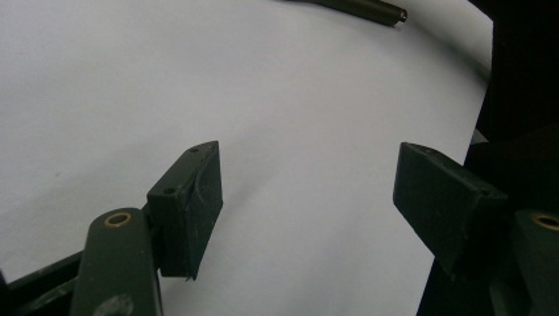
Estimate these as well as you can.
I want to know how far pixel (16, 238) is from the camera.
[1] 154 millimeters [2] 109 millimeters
2
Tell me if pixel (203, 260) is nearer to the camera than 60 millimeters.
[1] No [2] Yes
1
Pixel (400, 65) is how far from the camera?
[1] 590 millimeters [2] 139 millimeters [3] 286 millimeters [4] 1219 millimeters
3
